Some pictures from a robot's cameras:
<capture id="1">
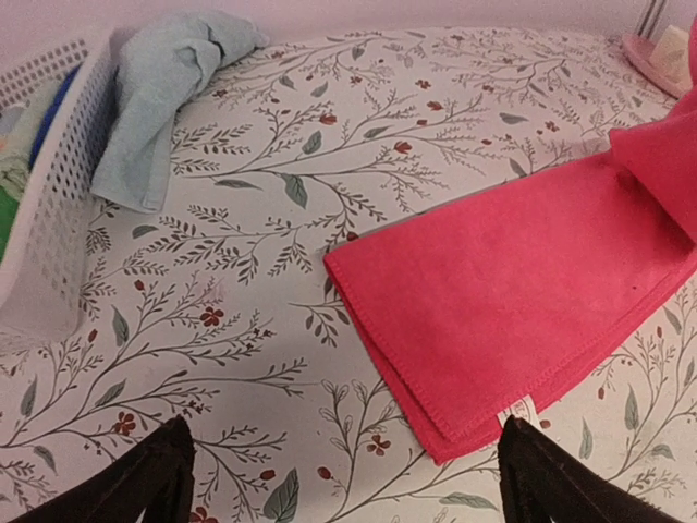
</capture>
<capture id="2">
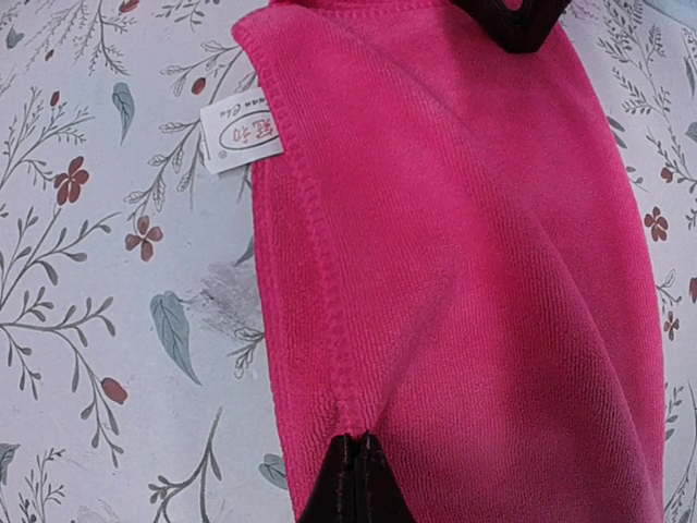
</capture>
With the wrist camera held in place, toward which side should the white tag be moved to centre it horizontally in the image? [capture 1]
left

